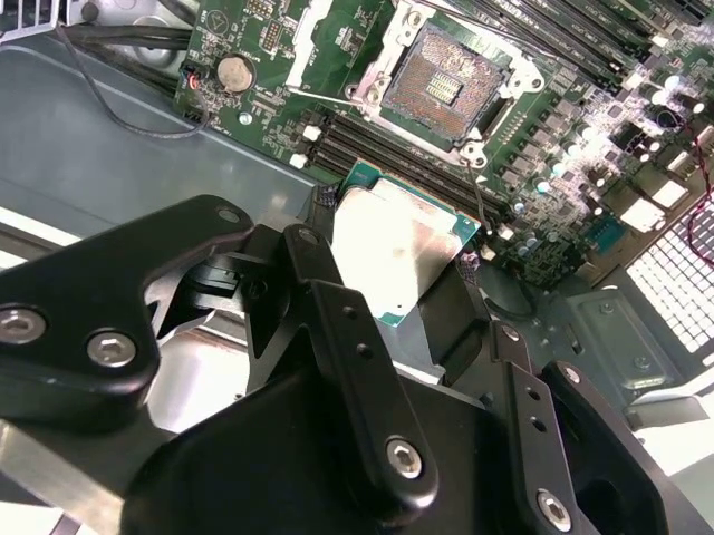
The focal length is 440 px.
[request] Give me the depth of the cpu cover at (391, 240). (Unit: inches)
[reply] 6.1 in.
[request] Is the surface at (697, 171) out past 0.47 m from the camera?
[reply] Nope.
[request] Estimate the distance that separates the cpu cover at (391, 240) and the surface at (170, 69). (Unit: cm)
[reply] 21.3 cm.
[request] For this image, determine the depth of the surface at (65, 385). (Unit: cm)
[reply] 5.8 cm.
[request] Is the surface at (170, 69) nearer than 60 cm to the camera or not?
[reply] Yep.
